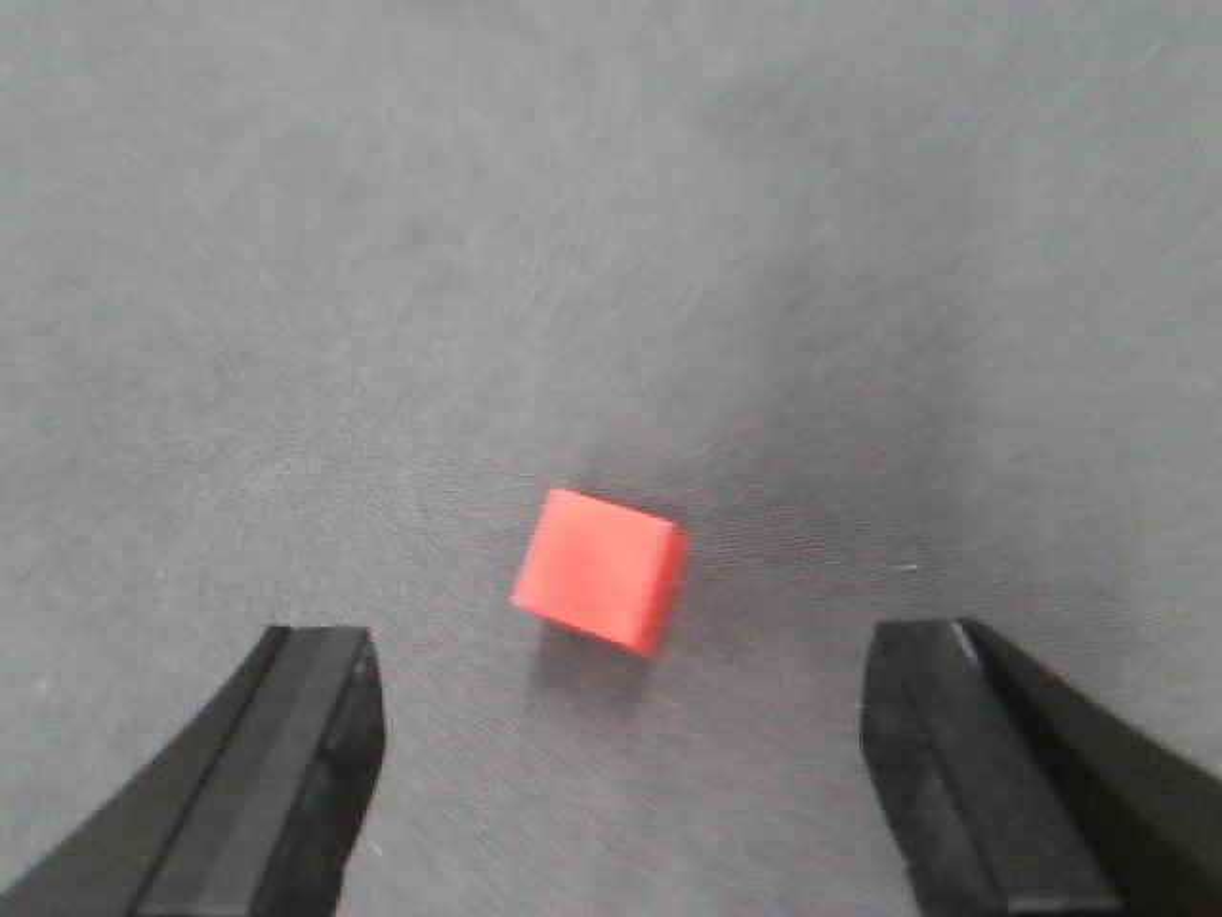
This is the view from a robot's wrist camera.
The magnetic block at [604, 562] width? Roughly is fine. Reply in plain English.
About 4 centimetres.
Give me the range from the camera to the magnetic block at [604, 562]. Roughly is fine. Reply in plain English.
24 centimetres, roughly.
